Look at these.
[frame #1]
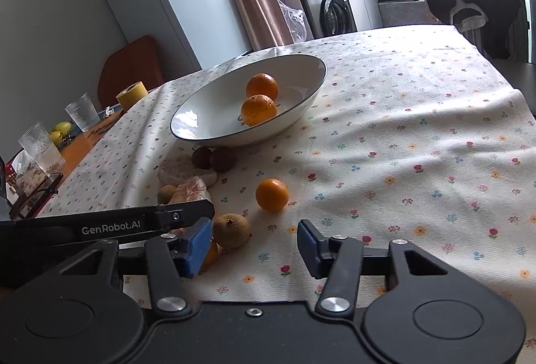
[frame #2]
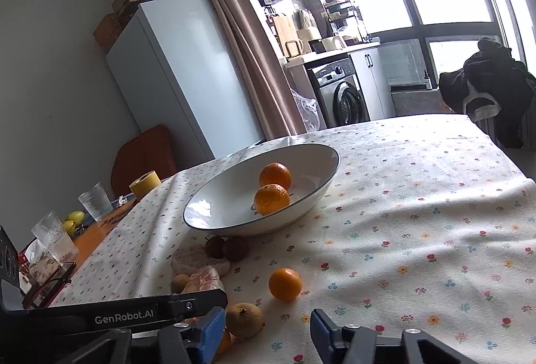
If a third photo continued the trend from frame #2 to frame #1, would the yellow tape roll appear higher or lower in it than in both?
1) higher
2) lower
1
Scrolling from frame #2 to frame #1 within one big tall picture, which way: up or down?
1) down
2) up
1
